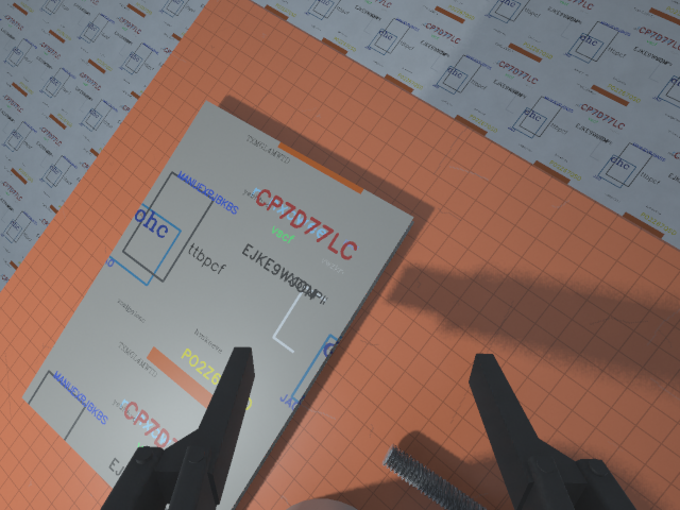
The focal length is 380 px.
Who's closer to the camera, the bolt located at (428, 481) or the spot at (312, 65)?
the bolt located at (428, 481)
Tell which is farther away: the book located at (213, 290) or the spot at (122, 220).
Looks like the spot at (122, 220).
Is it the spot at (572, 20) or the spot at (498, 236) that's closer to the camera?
That's the spot at (498, 236).
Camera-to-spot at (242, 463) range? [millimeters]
Its depth is about 207 mm.
